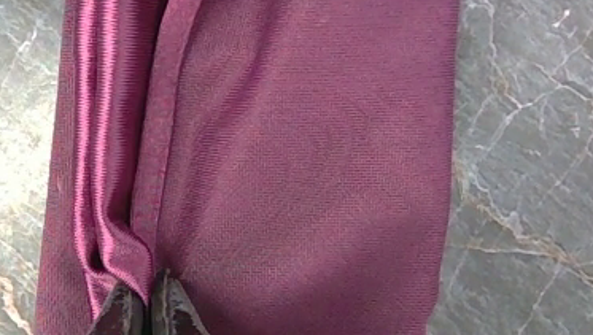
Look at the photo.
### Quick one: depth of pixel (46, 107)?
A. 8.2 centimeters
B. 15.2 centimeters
B. 15.2 centimeters

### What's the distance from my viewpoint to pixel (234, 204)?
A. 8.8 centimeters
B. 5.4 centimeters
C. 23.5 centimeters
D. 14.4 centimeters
D. 14.4 centimeters

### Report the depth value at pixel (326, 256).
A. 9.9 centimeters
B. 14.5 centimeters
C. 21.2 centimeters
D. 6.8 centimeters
B. 14.5 centimeters

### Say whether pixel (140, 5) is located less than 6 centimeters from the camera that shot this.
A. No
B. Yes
A. No

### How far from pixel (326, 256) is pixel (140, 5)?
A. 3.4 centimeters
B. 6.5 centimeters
B. 6.5 centimeters

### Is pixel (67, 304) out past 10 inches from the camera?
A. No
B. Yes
A. No

